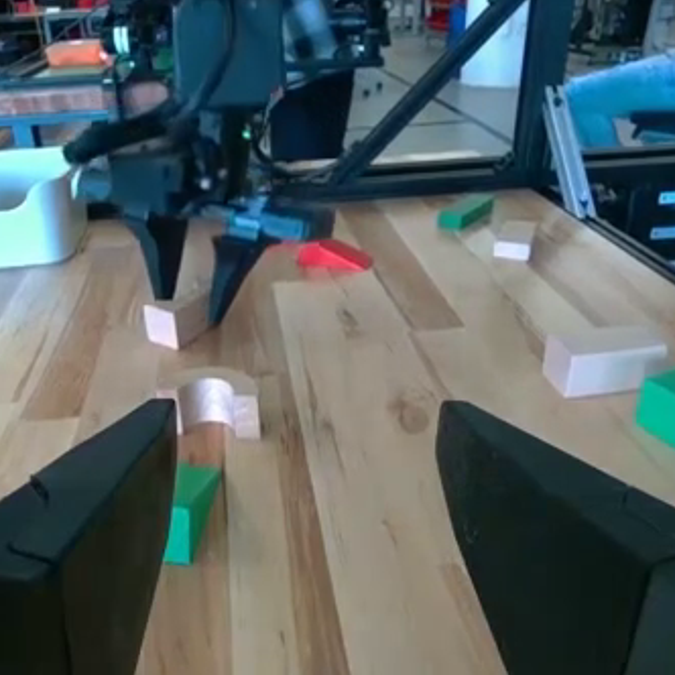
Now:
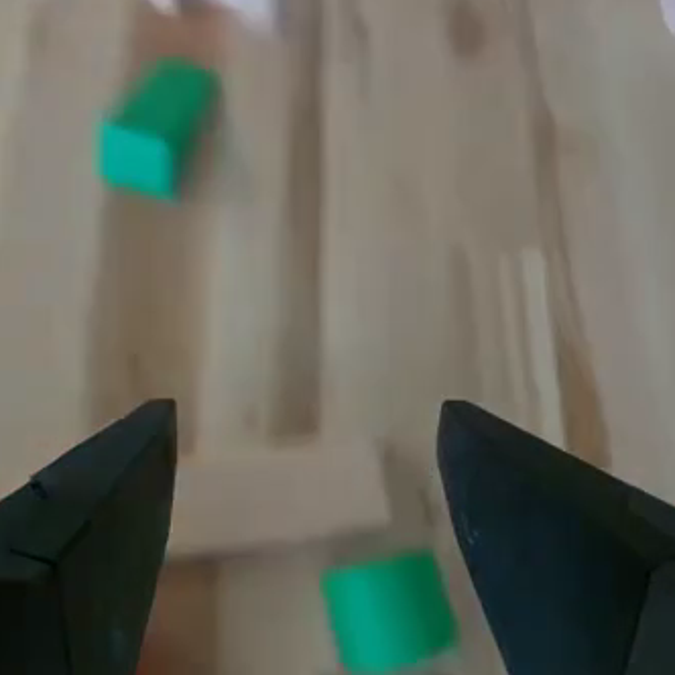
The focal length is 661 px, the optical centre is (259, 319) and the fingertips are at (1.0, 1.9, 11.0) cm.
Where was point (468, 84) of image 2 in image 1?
[419, 452]
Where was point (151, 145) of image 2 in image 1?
[179, 512]
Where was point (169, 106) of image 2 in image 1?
[190, 487]
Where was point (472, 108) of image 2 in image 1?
[430, 465]
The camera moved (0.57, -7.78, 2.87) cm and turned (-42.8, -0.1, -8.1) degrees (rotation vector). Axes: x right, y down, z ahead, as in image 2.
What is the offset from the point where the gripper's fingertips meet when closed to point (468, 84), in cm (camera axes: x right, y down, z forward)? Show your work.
In image 1: (419, 452)
Lens distortion: small
Corrected for the turn = (419, 452) rotated by (42.8, 0.1, 8.1) degrees = (458, -56)
Parallax in y = -56 - 84 = -140 px
Pixels from centre = -56 - 319 = -375 px
Depth = (focal length * move down - pixels from centre * move ahead) / parallax = (661 * (-7.78) - (-375) * 2.87) / (-140) = (-5142.58 - (-1076.25)) / (-140) = -4066.33 / (-140) = 29.0 cm
Right of the camera ≈ 9.3 cm
Down from the camera ≈ -10.4 cm
From the fingertips = (right, down, depth) - fingertips = (9.3, -10.4, 29.0) - (1.0, 1.9, 11.0) = (8.3, -12.3, 18.0) cm
Would the fingertips close on that exact spot? no
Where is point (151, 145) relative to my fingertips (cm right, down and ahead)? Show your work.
In image 1: (179, 512)
Lens distortion: small
Corrected for the turn = (179, 512) rotated by (42.8, 0.1, 8.1) degrees = (184, -24)
Parallax in y = -24 - 145 = -169 px
Pixels from centre = -24 - 319 = -343 px
Depth = (focal length * move down - pixels from centre * move ahead) / parallax = (661 * (-7.78) - (-343) * 2.87) / (-169) = (-5142.58 - (-984.41)) / (-169) = -4158.17 / (-169) = 24.6 cm
Right of the camera = (x - centre x) * depth / focal length = (151 - 259) * 24.6 / 661 = -4.0 cm
Down from the camera = (y - centre y) * depth / focal length = (145 - 319) * 24.6 / 661 = -6.5 cm
From the fingertips = (right, down, depth) - fingertips = (-4.0, -6.5, 24.6) - (1.0, 1.9, 11.0) = (-5.0, -8.4, 13.6) cm
Would the fingertips close on that exact spot? no
